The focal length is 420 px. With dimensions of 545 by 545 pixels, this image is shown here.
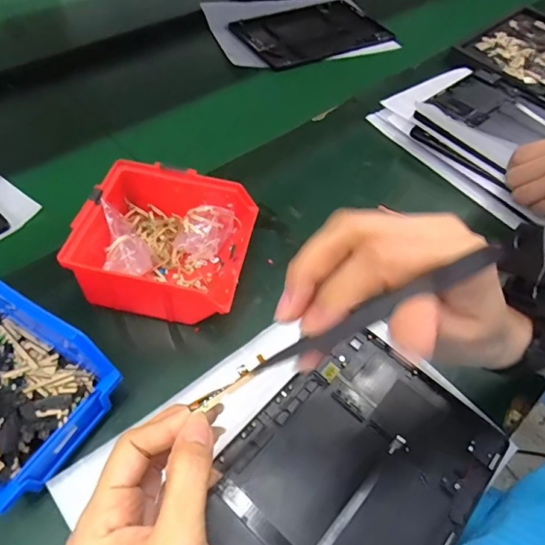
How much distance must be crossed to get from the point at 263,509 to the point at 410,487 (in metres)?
0.107

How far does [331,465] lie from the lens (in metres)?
0.307

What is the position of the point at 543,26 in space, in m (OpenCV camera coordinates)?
(0.456, -0.414, 0.728)

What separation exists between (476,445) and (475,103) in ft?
1.398

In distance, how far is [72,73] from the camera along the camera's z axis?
610mm

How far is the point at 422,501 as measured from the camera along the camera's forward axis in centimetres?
29.6

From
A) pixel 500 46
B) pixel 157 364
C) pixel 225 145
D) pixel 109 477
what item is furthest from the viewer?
pixel 500 46

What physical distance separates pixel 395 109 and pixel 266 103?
0.614ft

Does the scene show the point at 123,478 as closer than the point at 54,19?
Yes

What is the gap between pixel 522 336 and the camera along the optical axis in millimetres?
233

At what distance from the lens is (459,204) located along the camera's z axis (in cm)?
49.8

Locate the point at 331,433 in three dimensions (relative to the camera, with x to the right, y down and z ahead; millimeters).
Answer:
(45, 122, 318)

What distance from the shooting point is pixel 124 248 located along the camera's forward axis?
13.92 inches

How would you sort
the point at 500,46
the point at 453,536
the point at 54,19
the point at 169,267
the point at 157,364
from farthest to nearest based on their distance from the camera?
the point at 54,19, the point at 500,46, the point at 169,267, the point at 157,364, the point at 453,536

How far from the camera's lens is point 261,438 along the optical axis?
0.313 meters

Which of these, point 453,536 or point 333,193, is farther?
point 333,193

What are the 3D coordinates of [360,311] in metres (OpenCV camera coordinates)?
(0.036, 0.016, 0.172)

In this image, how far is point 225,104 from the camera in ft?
1.997

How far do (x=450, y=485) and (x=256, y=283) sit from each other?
8.78 inches

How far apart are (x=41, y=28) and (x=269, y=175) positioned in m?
0.781

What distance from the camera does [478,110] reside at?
21.24 inches

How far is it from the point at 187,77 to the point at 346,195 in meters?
0.328

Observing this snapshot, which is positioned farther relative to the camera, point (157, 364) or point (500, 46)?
point (500, 46)
